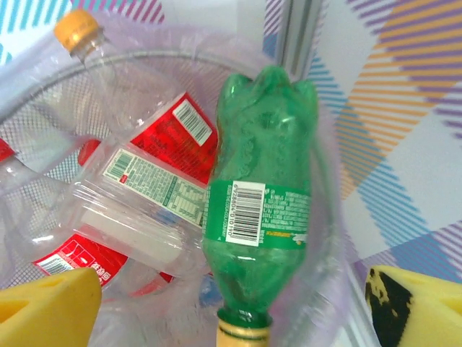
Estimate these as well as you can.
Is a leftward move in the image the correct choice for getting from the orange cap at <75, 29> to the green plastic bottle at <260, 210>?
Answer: no
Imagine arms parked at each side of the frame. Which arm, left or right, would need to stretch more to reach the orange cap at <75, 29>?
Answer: right
